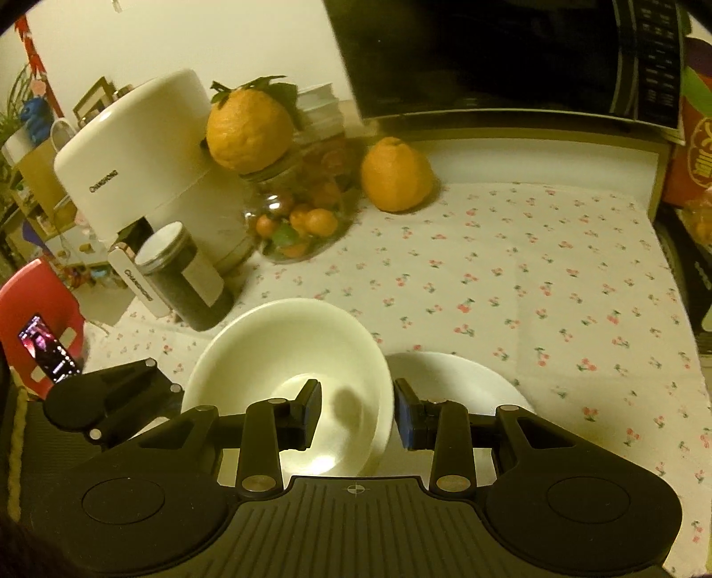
The camera sees the spot at pixel (x=129, y=437) at a depth of 14.3 centimetres.
The estimated depth of the counter at (x=556, y=289) from the camera is 28.4 centimetres.
In the comparison between the spot at pixel (x=196, y=62) and the spot at pixel (x=136, y=249), the closer to the camera is the spot at pixel (x=136, y=249).
When the spot at pixel (x=468, y=185) and the spot at pixel (x=131, y=451) are compared by camera distance, the farther is the spot at pixel (x=468, y=185).
The distance of the spot at pixel (x=136, y=249) from the counter at (x=556, y=289) is about 46.1 centimetres.
The real-world distance between the spot at pixel (x=468, y=185) and the spot at pixel (x=196, y=62) is approximately 58.0 centimetres.
